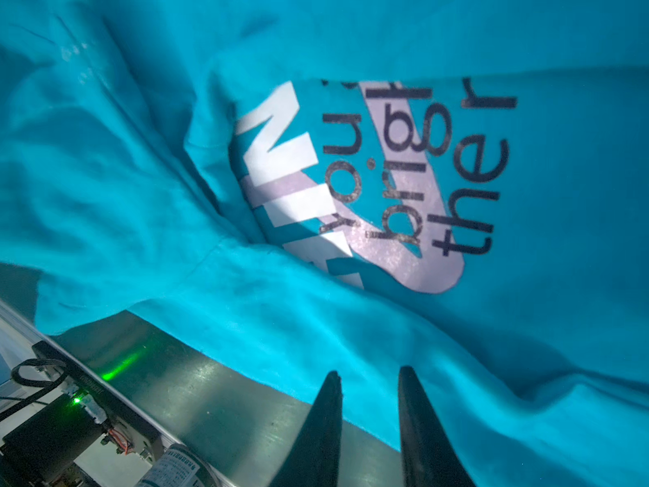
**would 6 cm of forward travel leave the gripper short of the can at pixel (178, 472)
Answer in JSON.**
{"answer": true}

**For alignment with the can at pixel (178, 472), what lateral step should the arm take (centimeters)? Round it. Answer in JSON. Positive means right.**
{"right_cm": -17}

